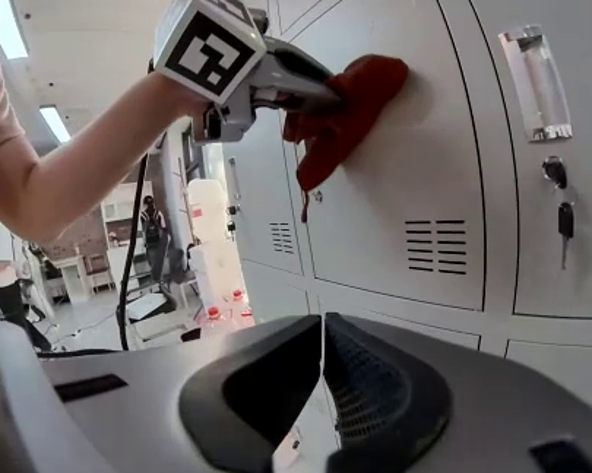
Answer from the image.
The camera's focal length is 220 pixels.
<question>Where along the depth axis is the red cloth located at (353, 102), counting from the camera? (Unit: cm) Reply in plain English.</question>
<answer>From where the picture was taken, the red cloth located at (353, 102) is about 21.1 cm away.</answer>
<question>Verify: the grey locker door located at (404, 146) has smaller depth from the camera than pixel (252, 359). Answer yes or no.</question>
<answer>No</answer>
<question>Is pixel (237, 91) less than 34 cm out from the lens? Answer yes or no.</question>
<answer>Yes</answer>
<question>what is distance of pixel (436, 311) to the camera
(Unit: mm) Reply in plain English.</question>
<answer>The range from the camera to pixel (436, 311) is 226 mm.</answer>
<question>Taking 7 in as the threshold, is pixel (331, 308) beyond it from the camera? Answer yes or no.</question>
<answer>Yes</answer>
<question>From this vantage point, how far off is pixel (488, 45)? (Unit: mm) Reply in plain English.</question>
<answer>The camera sees pixel (488, 45) at a depth of 107 mm.</answer>
